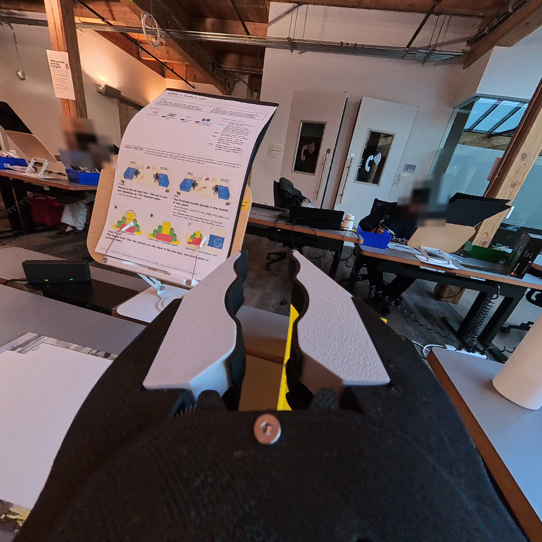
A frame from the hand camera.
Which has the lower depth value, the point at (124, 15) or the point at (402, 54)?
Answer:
The point at (402, 54).
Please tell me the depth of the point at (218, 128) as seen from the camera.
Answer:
0.46 meters.
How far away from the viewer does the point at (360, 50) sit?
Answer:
3.33 meters.
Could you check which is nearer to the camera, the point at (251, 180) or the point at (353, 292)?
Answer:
The point at (353, 292).
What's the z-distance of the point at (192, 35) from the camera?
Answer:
3.59 meters.
